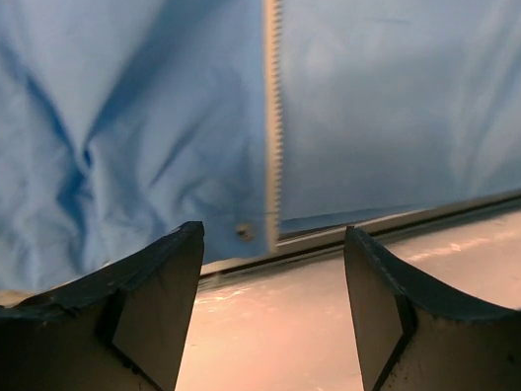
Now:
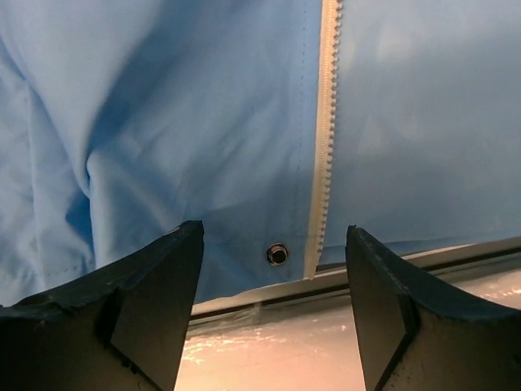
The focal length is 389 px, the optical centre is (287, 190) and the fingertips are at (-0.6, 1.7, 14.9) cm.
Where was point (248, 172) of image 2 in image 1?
[216, 160]
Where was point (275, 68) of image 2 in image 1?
[231, 73]
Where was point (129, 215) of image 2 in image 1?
[120, 186]
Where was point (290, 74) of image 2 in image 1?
[242, 78]
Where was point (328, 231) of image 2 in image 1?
[282, 208]
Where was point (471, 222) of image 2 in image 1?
[382, 198]
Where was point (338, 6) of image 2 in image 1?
[274, 26]
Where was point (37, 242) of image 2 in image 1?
[31, 219]
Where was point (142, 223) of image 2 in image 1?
[131, 195]
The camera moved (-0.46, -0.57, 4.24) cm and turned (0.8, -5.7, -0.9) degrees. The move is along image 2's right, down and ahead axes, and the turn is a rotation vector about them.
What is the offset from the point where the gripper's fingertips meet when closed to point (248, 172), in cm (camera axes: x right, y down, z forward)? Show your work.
Same point in image 1: (216, 160)
Lens distortion: small
Without the rotation = (216, 160) rotated by (-0.8, 5.7, 0.9) degrees = (256, 165)
Parallax in x = 256 − 248 = 8 px, too small to triangulate
Estimated depth ≈ 15.3 cm
Right of the camera = (x − centre x) × depth / focal length = (248 − 287) × 15.3 / 389 = -1.5 cm
Down from the camera = (y − centre y) × depth / focal length = (172 − 190) × 15.3 / 389 = -0.7 cm
From the fingertips = (right, down, depth) − fingertips = (-1.5, -0.7, 15.3) − (-0.6, 1.7, 14.9) = (-0.9, -2.4, 0.4) cm
Is that point where the fingertips would close? no
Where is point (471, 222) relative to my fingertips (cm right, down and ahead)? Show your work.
Same point in image 1: (382, 198)
Lens distortion: small
Without the rotation = (382, 198) rotated by (-0.8, 5.7, 0.9) degrees = (424, 206)
Parallax in x = 424 − 471 = -47 px
Pixels from centre = 424 − 287 = 137 px
Depth = (focal length × move right − pixels from centre × move ahead) / parallax = (389 × (-0.46) − 137 × 4.24) / (-47) = (-178.94 − 580.88) / (-47) = -759.82 / (-47) = 16.2 cm
Right of the camera = (x − centre x) × depth / focal length = (471 − 287) × 16.2 / 389 = 7.7 cm
Down from the camera = (y − centre y) × depth / focal length = (222 − 190) × 16.2 / 389 = 1.3 cm
From the fingertips = (right, down, depth) − fingertips = (7.7, 1.3, 16.2) − (-0.6, 1.7, 14.9) = (8.3, -0.4, 1.3) cm
Is that point where the fingertips would close? no
